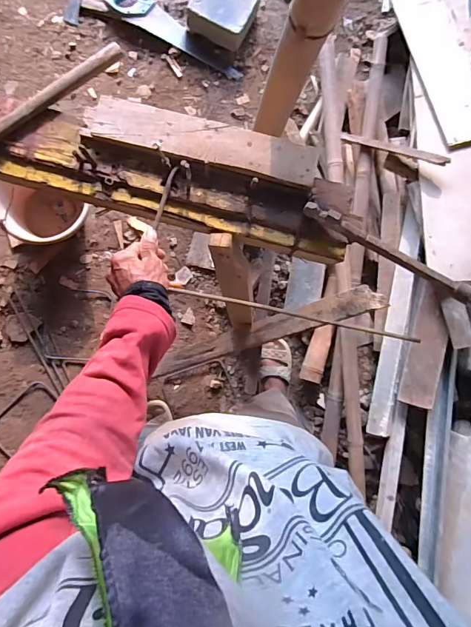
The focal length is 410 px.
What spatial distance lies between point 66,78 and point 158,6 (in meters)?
1.243

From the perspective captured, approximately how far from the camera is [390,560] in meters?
0.273

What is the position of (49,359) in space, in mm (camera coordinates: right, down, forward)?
(-636, 153, 1373)

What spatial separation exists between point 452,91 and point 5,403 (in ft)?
5.852

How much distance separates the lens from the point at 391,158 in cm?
139.5

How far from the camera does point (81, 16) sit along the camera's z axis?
147.2cm

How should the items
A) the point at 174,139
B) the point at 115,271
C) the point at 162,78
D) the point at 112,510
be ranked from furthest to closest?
the point at 162,78 → the point at 174,139 → the point at 115,271 → the point at 112,510

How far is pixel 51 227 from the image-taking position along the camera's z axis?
137.7 cm

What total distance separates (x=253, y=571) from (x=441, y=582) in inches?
54.04

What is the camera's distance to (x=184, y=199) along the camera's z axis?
1.919 feet

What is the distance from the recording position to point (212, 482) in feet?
1.226

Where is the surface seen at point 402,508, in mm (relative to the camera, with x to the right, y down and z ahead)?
(564, 662, 1486)

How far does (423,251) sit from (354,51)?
0.883 metres

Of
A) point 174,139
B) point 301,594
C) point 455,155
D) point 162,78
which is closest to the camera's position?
point 301,594

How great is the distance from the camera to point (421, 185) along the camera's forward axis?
132.6 centimetres

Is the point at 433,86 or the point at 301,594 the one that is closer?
the point at 301,594

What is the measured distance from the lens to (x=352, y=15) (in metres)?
1.618

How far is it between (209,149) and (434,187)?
1.005m

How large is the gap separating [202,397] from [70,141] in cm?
101.9

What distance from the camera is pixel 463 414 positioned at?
4.696 feet

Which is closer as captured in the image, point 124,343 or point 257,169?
point 124,343

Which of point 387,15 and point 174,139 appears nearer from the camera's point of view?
point 174,139

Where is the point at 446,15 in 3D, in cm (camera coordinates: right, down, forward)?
(72.3, -103.3, 141.3)
